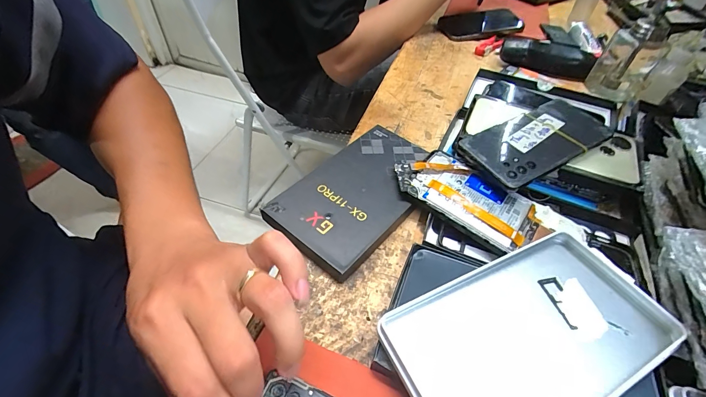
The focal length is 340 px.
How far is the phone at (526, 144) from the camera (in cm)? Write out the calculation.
Edges: (476, 168), (596, 118)
Physical size across the line of sight ≈ 12.9 cm
Size in pixels = √((596 - 476)² + (168 - 118)²) = 130 px
Distance from the camera = focal length · physical size / size in pixels = 340 · 12.9 / 130 = 33.7 cm
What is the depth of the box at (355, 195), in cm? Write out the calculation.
Edges: (409, 141), (302, 253)
Physical size across the line of sight ≈ 14.9 cm
Size in pixels = √((409 - 302)² + (253 - 141)²) = 155 px
Distance from the camera = focal length · physical size / size in pixels = 340 · 14.9 / 155 = 32.7 cm
